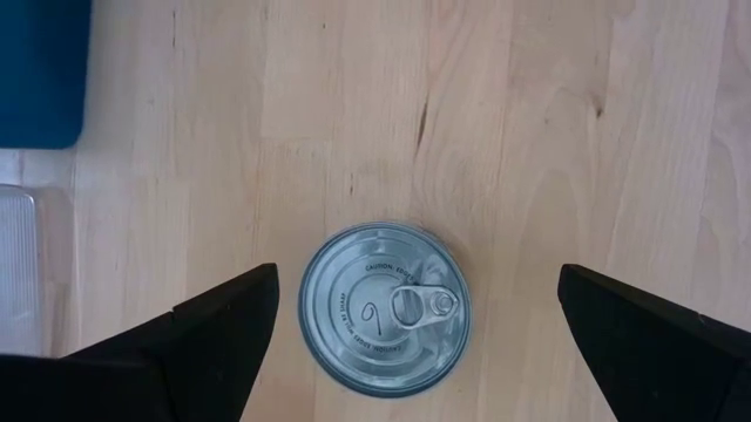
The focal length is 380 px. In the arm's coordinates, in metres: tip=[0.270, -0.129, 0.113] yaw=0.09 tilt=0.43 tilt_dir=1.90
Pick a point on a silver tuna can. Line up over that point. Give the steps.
Silver tuna can: pixel (384, 294)
Where the gripper would land: (417, 264)
Error right in the picture ≈ -0.015 m
Error up in the picture ≈ -0.014 m
Picture right, in the arm's axes = (cos(yaw), sin(yaw)) = (cos(0.09), sin(0.09)) = (0.996, 0.090)
Picture up, in the arm's axes = (-sin(yaw), cos(yaw)) = (-0.090, 0.996)
Move = error right * picture right + error up * picture up = -0.015 * (0.996, 0.090) + (-0.014) * (-0.090, 0.996) = (-0.014, -0.015) m
Target = tip + move = (0.270, -0.129) + (-0.014, -0.015) = (0.256, -0.144) m
Distance to move = sqrt((-0.014)^2 + (-0.015)^2) = 0.021 m
Already lined up (within 0.02 m)? 0.021 >= 0.02, so no
